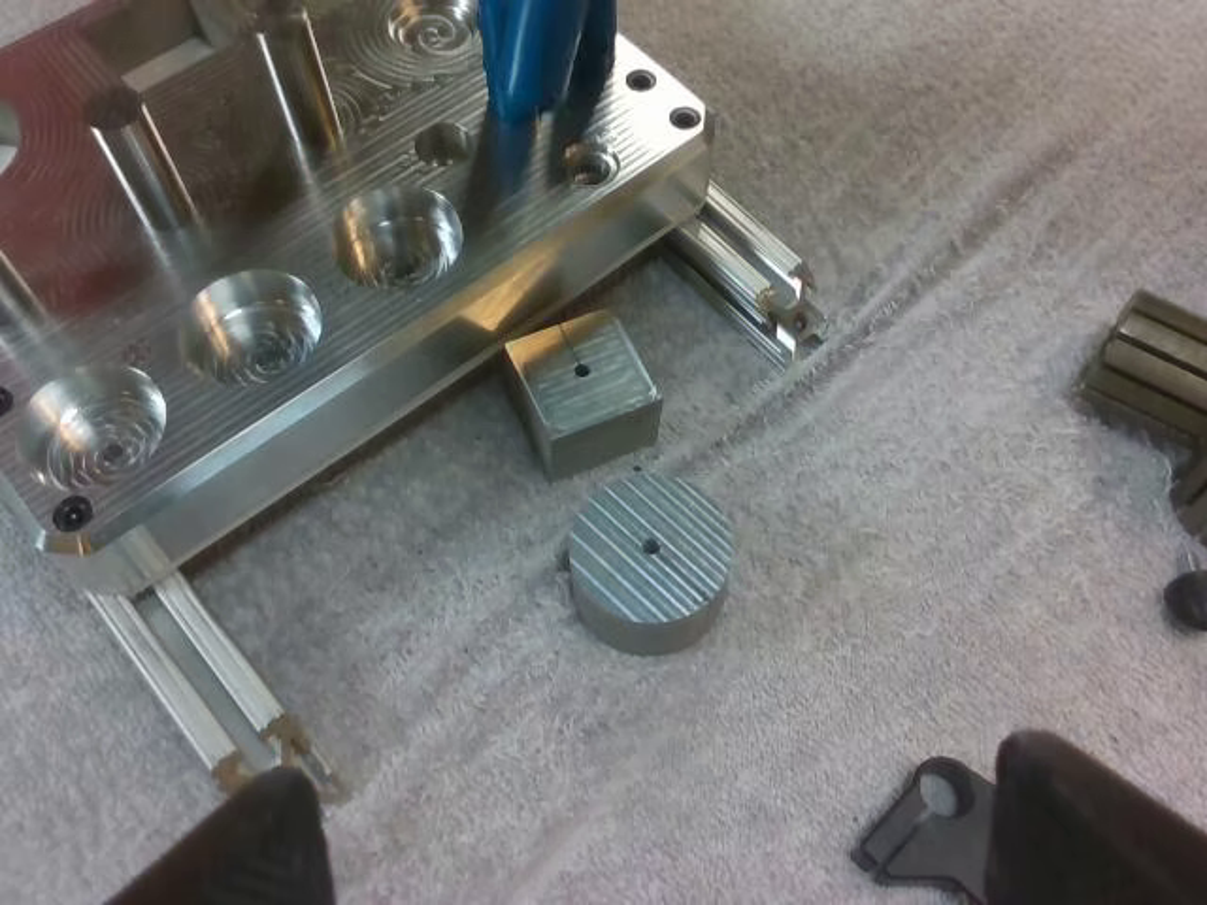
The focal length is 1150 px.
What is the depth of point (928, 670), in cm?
35.5
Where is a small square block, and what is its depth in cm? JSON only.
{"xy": [589, 400], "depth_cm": 36.3}
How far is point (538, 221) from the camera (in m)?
0.360
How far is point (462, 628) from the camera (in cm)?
35.7
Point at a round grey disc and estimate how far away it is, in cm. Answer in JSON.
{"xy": [651, 542], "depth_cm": 34.2}
